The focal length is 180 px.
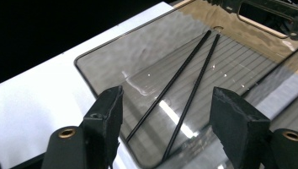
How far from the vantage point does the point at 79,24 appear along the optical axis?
0.402 metres

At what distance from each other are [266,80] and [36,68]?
0.359 m

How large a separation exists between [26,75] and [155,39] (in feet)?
0.793

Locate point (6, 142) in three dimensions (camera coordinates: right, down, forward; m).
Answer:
(-0.195, 0.079, 0.248)

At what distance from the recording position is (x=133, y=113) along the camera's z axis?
0.248 m

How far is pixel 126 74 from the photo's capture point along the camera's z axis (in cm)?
28.1

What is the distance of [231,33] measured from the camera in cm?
32.1

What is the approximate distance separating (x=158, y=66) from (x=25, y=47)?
0.900 feet

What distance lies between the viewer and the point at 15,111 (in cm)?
28.0

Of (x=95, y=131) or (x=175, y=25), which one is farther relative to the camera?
(x=175, y=25)

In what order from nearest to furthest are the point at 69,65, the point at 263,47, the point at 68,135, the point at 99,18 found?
the point at 68,135 → the point at 263,47 → the point at 69,65 → the point at 99,18

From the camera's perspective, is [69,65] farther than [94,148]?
Yes

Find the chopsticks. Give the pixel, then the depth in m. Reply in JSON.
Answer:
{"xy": [195, 86], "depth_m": 0.258}

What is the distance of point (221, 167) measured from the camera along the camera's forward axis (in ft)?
0.628

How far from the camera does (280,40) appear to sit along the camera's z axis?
262mm

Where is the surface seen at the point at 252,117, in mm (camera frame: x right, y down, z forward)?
(39, 13, 69)

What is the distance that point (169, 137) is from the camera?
0.221m

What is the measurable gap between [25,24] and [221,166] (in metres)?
0.405
